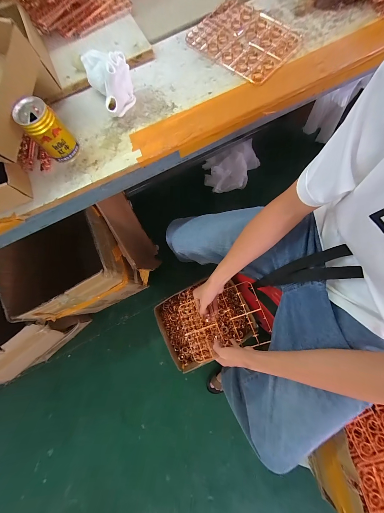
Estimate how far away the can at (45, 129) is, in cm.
36.9
